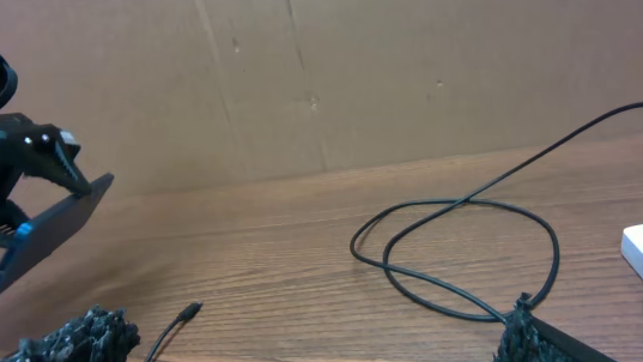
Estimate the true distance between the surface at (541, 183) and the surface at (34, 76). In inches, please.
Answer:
roughly 33.5in
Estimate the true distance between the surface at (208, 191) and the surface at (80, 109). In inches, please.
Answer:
roughly 11.3in
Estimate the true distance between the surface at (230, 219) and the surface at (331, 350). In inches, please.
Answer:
roughly 12.1in
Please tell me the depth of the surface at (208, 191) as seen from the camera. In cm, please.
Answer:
Somewhere near 70.4cm.
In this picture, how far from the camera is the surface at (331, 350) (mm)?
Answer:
318mm from the camera.
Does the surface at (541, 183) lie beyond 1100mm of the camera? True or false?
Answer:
False
